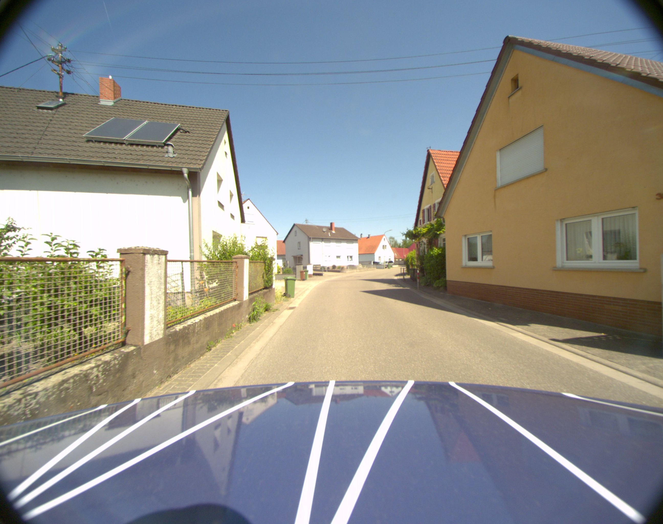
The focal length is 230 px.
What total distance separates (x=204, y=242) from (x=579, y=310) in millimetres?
11056

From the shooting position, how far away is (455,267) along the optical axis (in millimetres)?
9806

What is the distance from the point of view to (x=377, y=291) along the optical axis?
13.5 metres

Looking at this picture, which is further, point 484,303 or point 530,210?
point 484,303

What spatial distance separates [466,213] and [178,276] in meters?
9.64

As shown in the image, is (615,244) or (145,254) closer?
(615,244)

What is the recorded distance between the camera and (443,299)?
10325 millimetres

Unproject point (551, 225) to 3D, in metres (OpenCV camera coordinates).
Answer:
(5.73, -1.01, 6.09)

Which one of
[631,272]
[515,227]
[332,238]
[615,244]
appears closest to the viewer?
[631,272]

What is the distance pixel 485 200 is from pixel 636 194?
149 inches

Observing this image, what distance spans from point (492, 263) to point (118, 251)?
12465 mm

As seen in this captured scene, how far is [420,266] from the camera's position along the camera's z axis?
49.0ft

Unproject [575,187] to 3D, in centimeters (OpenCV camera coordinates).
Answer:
(577, -182, 553)

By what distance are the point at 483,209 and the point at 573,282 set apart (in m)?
3.58

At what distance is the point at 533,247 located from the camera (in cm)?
657

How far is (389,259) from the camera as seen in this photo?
62890 millimetres

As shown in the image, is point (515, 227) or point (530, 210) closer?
point (530, 210)

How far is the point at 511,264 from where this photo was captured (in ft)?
23.8

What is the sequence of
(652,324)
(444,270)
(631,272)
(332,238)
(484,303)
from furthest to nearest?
(332,238), (444,270), (484,303), (631,272), (652,324)

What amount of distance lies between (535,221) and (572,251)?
3.65 ft

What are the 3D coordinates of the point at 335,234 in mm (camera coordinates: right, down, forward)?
(595, -6040, 46803)

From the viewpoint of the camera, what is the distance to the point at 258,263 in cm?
753

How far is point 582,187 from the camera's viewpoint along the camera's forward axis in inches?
213
